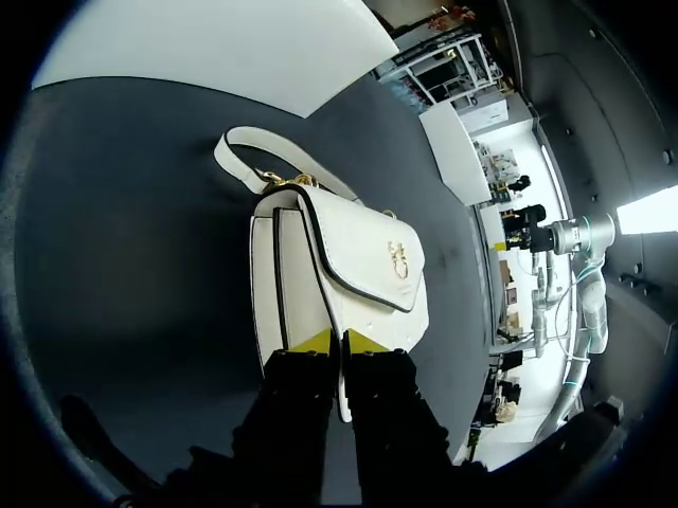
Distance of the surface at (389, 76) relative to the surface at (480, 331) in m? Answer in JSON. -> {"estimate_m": 3.324}
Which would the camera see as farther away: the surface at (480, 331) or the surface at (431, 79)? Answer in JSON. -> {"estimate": "surface at (431, 79)"}
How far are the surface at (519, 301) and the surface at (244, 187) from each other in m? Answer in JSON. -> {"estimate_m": 4.957}
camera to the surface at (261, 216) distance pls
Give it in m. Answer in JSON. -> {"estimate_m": 0.145}
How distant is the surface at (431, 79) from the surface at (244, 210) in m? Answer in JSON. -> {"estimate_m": 3.936}
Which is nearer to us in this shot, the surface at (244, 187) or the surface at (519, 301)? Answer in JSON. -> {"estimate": "surface at (244, 187)"}
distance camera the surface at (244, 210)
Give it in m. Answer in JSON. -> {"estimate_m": 0.176}
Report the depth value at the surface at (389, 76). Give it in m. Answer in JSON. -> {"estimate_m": 2.442}
